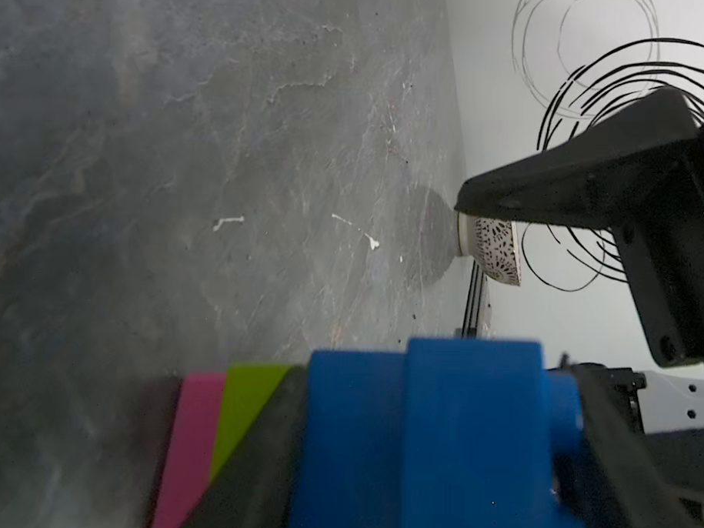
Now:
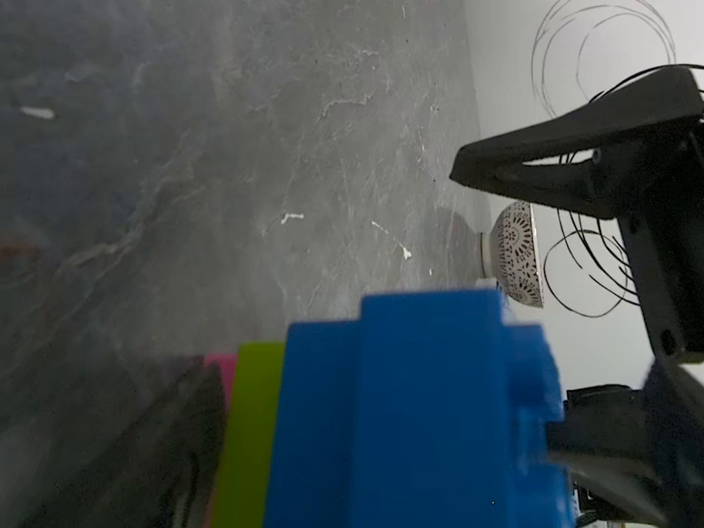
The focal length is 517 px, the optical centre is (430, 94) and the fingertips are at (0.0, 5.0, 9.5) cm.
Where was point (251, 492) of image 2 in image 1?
out of view
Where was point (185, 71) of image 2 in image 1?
[71, 59]
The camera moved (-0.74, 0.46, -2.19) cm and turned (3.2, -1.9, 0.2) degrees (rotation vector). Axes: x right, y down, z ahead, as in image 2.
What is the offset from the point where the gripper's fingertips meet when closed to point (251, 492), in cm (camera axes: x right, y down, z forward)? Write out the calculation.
Match in image 1: out of view, so can't triangulate
Estimated depth ≈ 8.9 cm
Right of the camera ≈ -3.1 cm
Down from the camera ≈ 6.4 cm
Offset = (right, down, depth) − fingertips = (-3.1, 6.4, 8.9) − (0.0, 5.0, 9.5) = (-3.1, 1.4, -0.6) cm
Is that point where the fingertips would close? maybe
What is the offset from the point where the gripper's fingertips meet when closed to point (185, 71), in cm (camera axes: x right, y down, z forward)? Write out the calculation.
Match in image 1: (71, 59)
Lens distortion: small
Corrected for the turn = (71, 59) rotated by (-3.2, 1.9, -0.2) degrees = (97, 90)
Shift in x = 97 − 185 = -88 px
Pixels from centre = 97 − 430 = -333 px
Depth = (focal length × move right − pixels from centre × move ahead) ÷ shift = (517 × (-0.74) − (-333) × (-2.19)) ÷ (-88) = (-382.58 − 729.27) ÷ (-88) = -1111.85 ÷ (-88) = 12.6 cm
Right of the camera = (x − centre x) × depth ÷ focal length = (185 − 430) × 12.6 ÷ 517 = -6.0 cm
Down from the camera = (y − centre y) × depth ÷ focal length = (71 − 94) × 12.6 ÷ 517 = -0.6 cm
Offset = (right, down, depth) − fingertips = (-6.0, -0.6, 12.6) − (0.0, 5.0, 9.5) = (-6.0, -5.6, 3.1) cm
Is that point where the fingertips would close? no
